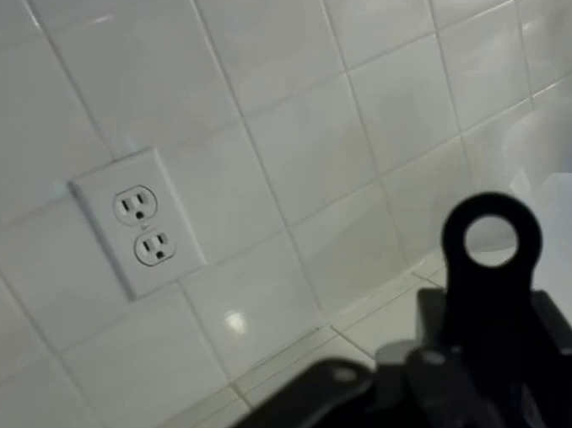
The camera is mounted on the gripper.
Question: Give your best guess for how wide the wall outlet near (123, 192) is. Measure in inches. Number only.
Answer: 2.7

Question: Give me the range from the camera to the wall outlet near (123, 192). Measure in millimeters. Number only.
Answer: 496

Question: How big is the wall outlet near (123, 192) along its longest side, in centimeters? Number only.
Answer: 11.1

